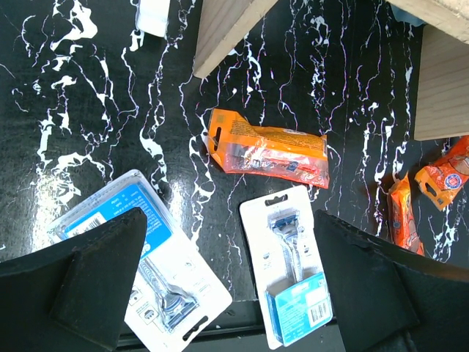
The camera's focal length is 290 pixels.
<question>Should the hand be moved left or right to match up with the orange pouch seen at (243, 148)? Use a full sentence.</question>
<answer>To line up with the orange pouch seen at (243, 148), the gripper must shift right.</answer>
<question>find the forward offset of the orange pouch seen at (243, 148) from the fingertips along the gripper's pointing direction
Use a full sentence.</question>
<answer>The forward distance from the fingertips along the gripper's pointing direction to the orange pouch seen at (243, 148) is 6.3 inches.</answer>
